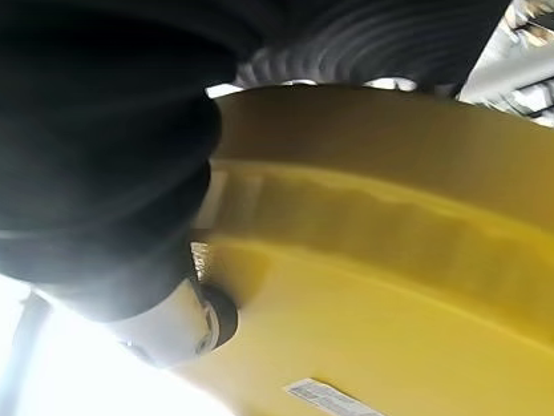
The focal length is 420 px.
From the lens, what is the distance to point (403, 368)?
11.7 cm

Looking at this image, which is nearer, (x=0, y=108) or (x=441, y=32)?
(x=0, y=108)

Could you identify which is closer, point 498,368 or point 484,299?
point 484,299

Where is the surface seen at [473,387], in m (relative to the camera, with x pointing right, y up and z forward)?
(0.053, -0.048, 0.106)

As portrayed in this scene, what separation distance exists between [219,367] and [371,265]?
138 millimetres

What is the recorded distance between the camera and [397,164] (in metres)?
0.075

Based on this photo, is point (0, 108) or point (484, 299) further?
point (484, 299)

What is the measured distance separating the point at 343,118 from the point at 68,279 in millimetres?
57

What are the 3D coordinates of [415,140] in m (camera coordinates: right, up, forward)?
(0.026, 0.012, 0.078)

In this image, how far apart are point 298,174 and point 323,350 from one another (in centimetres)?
7.1

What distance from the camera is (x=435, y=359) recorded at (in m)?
0.104

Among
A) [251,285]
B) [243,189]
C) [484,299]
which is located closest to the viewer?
[484,299]

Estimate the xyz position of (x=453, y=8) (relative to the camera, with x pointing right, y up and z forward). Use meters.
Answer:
(0.029, 0.032, 0.071)

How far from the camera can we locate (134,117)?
0.054m

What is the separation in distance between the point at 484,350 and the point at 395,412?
2.90 inches

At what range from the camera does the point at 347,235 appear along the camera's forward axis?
7.3cm

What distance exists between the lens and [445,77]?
89mm

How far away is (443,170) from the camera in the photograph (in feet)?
0.240

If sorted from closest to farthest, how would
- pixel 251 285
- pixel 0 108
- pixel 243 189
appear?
pixel 0 108 → pixel 243 189 → pixel 251 285

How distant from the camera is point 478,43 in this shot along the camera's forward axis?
8.2 centimetres

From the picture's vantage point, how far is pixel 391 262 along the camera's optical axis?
69 mm

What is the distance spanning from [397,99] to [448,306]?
0.044 meters
